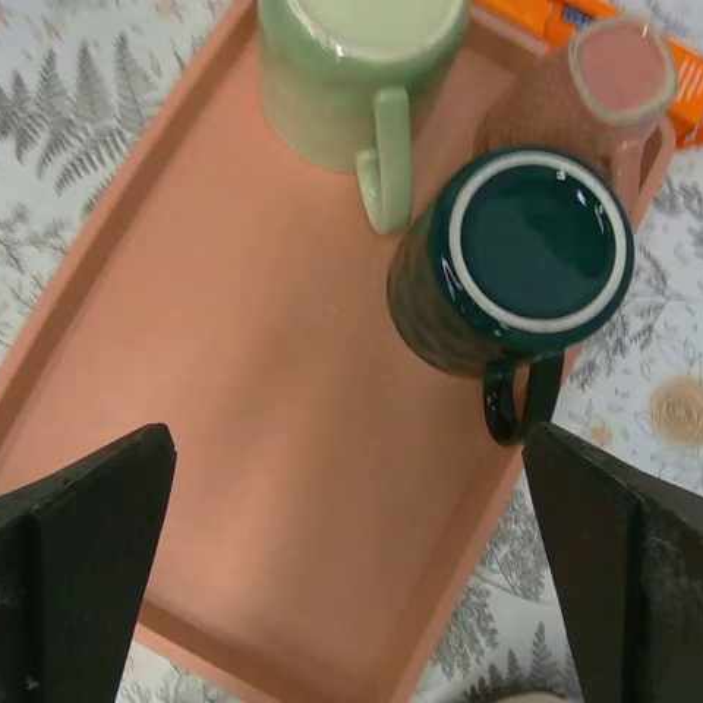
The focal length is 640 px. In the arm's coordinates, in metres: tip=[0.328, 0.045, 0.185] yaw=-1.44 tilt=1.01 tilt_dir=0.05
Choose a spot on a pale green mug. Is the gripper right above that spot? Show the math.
Pale green mug: at (346, 66)
Where the gripper would land: (311, 440)
Offset right in the picture ≈ 0.008 m
Offset up in the picture ≈ 0.138 m
Picture right, in the arm's axes = (cos(yaw), sin(yaw)) = (cos(-1.44), sin(-1.44)) = (0.130, -0.991)
Picture up, in the arm's axes = (-sin(yaw), cos(yaw)) = (0.991, 0.130)
Move = offset right * picture right + offset up * picture up = 0.008 * (0.130, -0.991) + 0.138 * (0.991, 0.130) = (0.138, 0.010) m
Goal = tip + move = (0.328, 0.045) + (0.138, 0.010) = (0.466, 0.055) m
Length of the move = sqrt(0.138^2 + 0.010^2) = 0.138 m
Lined up (within 0.02 m)? 0.138 >= 0.02, so no
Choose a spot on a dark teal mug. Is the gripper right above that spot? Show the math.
Dark teal mug: at (510, 262)
Where the gripper would land: (311, 440)
Offset right in the picture ≈ 0.070 m
Offset up in the picture ≈ 0.064 m
Picture right, in the arm's axes = (cos(yaw), sin(yaw)) = (cos(-1.44), sin(-1.44)) = (0.130, -0.991)
Picture up, in the arm's axes = (-sin(yaw), cos(yaw)) = (0.991, 0.130)
Move = offset right * picture right + offset up * picture up = 0.070 * (0.130, -0.991) + 0.064 * (0.991, 0.130) = (0.073, -0.061) m
Goal = tip + move = (0.328, 0.045) + (0.073, -0.061) = (0.401, -0.016) m
Length of the move = sqrt(0.073^2 + (-0.061)^2) = 0.095 m
Lined up (within 0.02 m)? 0.095 >= 0.02, so no
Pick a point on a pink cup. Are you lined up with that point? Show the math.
Pink cup: at (604, 88)
Where the gripper would land: (311, 440)
Offset right in the picture ≈ 0.109 m
Offset up in the picture ≈ 0.134 m
Picture right, in the arm's axes = (cos(yaw), sin(yaw)) = (cos(-1.44), sin(-1.44)) = (0.130, -0.991)
Picture up, in the arm's axes = (-sin(yaw), cos(yaw)) = (0.991, 0.130)
Move = offset right * picture right + offset up * picture up = 0.109 * (0.130, -0.991) + 0.134 * (0.991, 0.130) = (0.147, -0.091) m
Goal = tip + move = (0.328, 0.045) + (0.147, -0.091) = (0.475, -0.046) m
Length of the move = sqrt(0.147^2 + (-0.091)^2) = 0.173 m
Lined up (within 0.02 m)? 0.173 >= 0.02, so no
